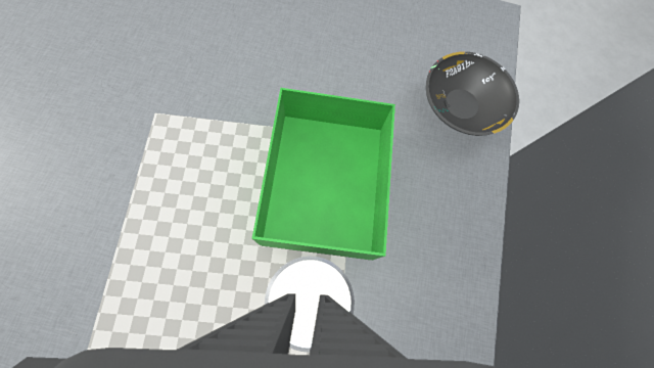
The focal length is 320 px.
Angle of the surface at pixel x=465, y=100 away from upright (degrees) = 90
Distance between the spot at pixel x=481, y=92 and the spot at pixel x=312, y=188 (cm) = 28.1
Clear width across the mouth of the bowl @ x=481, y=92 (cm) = 12.0
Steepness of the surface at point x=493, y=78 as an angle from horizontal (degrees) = 43
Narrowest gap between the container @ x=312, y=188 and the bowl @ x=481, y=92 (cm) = 6.2
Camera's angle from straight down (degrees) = 18
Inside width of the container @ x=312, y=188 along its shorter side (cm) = 12.9
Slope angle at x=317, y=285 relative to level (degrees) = 0
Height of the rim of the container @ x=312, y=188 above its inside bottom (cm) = 6.2
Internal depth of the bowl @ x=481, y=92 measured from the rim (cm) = 3.0
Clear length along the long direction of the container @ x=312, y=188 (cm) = 16.9
